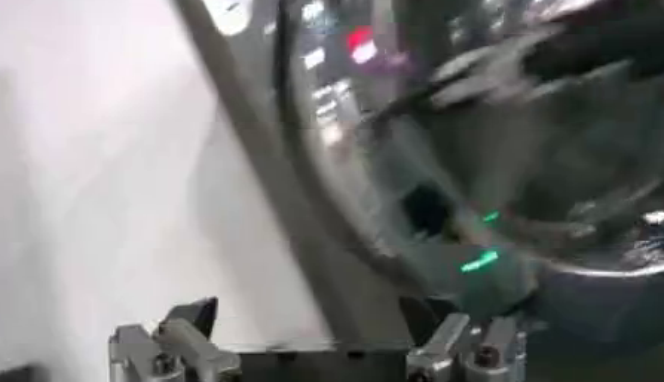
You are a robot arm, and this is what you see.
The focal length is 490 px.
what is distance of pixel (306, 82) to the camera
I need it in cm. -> About 54.5 centimetres
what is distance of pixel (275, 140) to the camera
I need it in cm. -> About 57.1 centimetres
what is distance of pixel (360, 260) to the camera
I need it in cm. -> About 58.3 centimetres
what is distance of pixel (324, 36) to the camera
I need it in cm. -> About 52.5 centimetres
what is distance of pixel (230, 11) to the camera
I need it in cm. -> About 55.0 centimetres
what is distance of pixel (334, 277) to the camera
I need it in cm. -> About 59.1 centimetres
